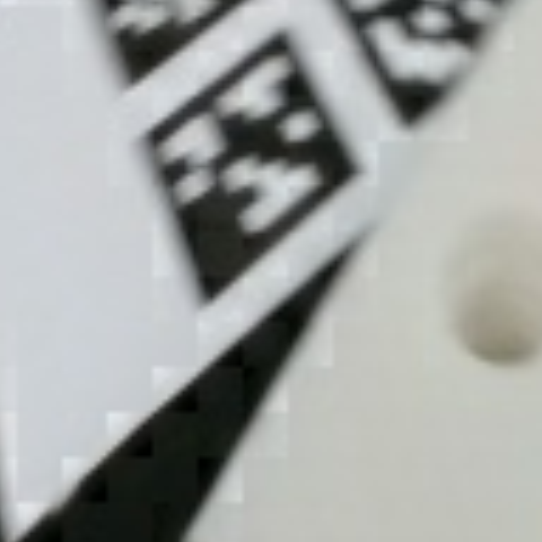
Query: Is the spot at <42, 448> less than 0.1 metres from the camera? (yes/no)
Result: no
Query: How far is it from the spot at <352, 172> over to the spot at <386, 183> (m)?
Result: ~0.010 metres
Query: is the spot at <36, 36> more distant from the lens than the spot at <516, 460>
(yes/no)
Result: yes
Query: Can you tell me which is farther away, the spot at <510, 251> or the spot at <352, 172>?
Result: the spot at <352, 172>
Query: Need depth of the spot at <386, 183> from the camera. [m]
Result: ~0.236 metres
